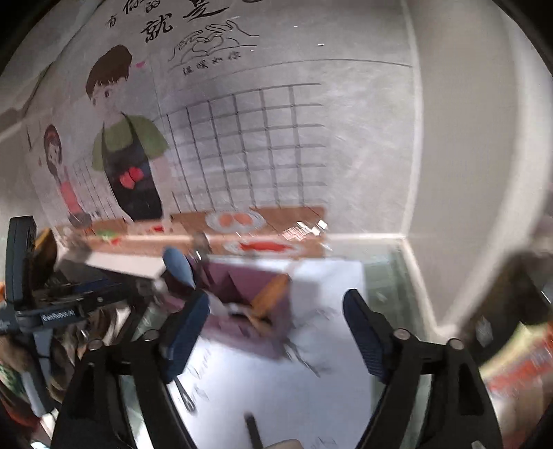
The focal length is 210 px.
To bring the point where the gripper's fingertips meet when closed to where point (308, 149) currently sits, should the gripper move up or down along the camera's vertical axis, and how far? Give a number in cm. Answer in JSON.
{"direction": "up", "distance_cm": 16.0}

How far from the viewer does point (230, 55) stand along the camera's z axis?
21.4 cm

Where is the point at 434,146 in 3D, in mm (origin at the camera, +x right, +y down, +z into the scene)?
(205, -114, 200)

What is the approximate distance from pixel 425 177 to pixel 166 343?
337 millimetres

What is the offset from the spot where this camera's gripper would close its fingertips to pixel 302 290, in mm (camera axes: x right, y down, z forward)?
(44, 58, 221)

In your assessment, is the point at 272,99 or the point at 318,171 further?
the point at 318,171

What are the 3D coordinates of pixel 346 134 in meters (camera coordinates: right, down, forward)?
(0.099, -0.141, 0.265)

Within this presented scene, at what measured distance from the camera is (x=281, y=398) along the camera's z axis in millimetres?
210

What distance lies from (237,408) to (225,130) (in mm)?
391

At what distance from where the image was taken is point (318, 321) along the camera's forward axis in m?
0.299

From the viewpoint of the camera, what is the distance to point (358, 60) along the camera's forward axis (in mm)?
194

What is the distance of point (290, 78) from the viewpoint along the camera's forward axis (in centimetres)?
22.9

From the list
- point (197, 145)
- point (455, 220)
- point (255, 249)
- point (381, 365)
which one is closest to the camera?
point (381, 365)

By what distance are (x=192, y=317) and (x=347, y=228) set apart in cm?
31.8

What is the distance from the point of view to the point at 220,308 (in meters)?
0.228

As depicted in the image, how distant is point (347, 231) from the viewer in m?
0.361

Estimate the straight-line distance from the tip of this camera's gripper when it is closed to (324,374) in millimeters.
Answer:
187

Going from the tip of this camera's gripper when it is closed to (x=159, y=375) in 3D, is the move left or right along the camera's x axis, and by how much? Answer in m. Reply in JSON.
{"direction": "left", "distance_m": 0.041}

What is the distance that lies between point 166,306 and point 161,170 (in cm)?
24.9

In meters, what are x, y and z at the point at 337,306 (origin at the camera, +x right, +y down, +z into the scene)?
(0.097, 0.114, 0.313)

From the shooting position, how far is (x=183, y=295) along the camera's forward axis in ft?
0.911

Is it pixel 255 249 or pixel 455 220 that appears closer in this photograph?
pixel 455 220

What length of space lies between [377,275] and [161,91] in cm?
48.7

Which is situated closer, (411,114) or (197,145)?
(411,114)

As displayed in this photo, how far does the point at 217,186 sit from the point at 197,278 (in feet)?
0.519

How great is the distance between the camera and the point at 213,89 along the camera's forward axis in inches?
9.82

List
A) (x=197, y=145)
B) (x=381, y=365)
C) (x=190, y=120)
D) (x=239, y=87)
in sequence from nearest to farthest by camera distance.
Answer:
(x=381, y=365) → (x=239, y=87) → (x=190, y=120) → (x=197, y=145)
